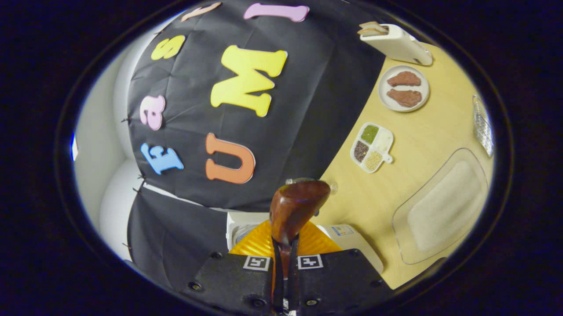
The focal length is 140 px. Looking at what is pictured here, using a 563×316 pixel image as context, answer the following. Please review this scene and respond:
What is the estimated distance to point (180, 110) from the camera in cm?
55.4

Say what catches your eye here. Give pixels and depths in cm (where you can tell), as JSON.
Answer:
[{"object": "seasoning dish", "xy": [373, 147], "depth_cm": 40.9}, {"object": "toaster", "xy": [396, 39]}, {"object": "wire chopstick holder", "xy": [483, 125]}, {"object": "cooker", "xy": [352, 240]}, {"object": "spoon", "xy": [298, 210], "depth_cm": 7.5}]

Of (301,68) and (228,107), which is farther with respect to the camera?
(228,107)

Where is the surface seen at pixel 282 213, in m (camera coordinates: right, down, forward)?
(0.000, 0.036, 0.080)

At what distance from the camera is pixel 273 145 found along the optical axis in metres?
0.680

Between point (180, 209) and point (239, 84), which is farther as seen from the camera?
point (180, 209)

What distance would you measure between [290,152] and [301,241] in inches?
24.44

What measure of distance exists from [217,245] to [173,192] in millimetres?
515

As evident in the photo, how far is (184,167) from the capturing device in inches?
26.22

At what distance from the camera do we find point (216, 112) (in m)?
0.585

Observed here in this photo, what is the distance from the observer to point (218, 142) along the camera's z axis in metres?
0.658

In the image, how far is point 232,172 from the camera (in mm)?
734

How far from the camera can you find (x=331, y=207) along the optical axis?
0.577m

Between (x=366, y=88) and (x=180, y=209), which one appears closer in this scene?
(x=366, y=88)

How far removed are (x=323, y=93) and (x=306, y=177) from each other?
505 mm

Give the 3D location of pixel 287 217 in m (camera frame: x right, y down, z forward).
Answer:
(0.003, 0.038, 0.079)

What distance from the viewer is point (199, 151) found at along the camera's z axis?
668mm

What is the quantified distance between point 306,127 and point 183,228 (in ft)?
3.530
